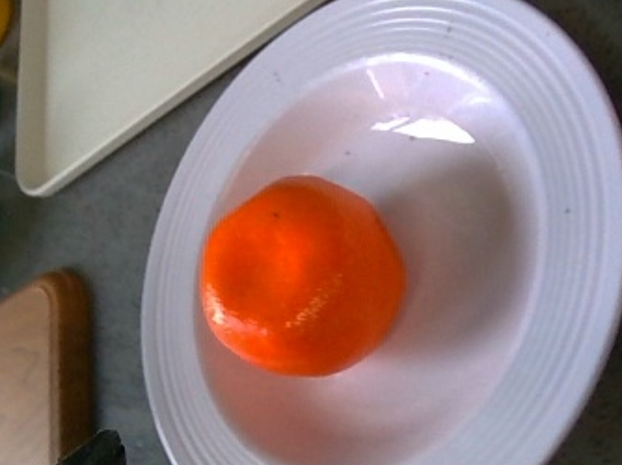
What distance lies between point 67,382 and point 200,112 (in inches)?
6.42

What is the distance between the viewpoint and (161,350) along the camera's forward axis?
1.071ft

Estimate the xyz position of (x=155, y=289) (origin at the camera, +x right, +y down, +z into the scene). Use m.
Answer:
(-0.069, 0.026, 0.339)

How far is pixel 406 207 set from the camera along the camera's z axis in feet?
0.965

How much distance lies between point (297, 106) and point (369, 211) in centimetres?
7.4

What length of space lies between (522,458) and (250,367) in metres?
0.133

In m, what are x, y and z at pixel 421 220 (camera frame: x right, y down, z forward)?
(0.043, -0.005, 0.287)

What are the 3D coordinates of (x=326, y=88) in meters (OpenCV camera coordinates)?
(0.007, -0.059, 0.313)

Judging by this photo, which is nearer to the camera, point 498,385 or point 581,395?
point 581,395

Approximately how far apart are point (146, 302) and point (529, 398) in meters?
0.190

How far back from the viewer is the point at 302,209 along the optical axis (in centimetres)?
25.8

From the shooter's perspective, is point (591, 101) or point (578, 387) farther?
point (591, 101)

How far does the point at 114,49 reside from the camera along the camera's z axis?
49.3 cm

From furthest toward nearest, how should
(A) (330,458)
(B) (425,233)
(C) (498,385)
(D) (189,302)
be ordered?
(D) (189,302) > (B) (425,233) > (A) (330,458) > (C) (498,385)

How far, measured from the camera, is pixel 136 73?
18.39 inches

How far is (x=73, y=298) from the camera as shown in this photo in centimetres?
43.4

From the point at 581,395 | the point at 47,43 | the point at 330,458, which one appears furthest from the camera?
the point at 47,43

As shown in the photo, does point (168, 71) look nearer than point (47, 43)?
Yes

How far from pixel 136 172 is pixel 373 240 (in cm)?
22.0

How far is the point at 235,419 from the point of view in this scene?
0.293m

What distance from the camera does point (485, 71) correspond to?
0.257 m

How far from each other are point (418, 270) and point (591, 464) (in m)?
0.097

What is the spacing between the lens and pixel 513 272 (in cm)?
25.4
